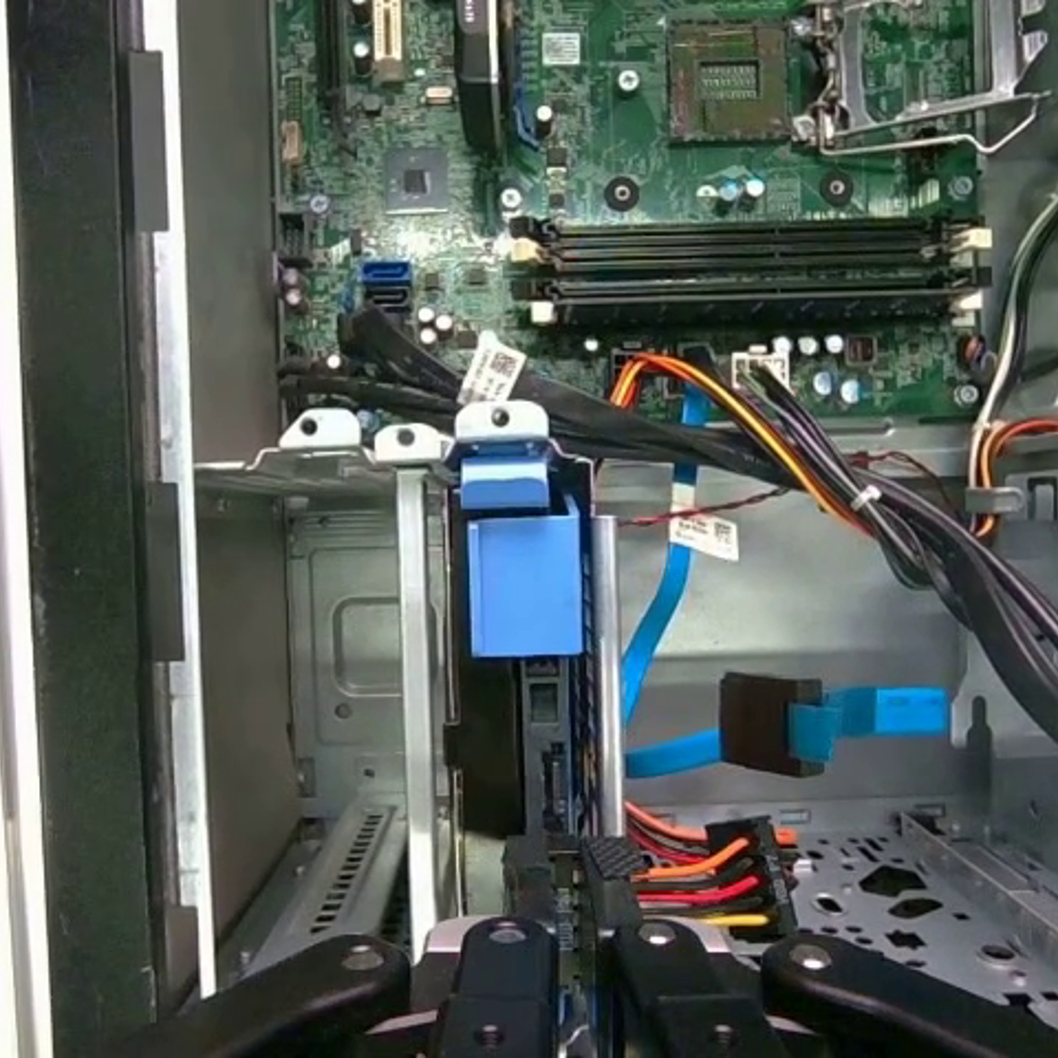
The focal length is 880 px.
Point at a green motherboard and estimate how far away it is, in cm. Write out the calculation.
Pixel: (644, 111)
Endpoints: (279, 198), (976, 211)
Size in pixels = √((976 − 279)² + (211 − 198)²) = 697 px
True size ≈ 24.5 cm
Depth = focal length × true size / size in pixels = 880 × 24.5 / 697 = 30.9 cm
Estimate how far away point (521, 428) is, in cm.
16.4
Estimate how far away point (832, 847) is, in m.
0.307
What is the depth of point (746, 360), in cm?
28.6
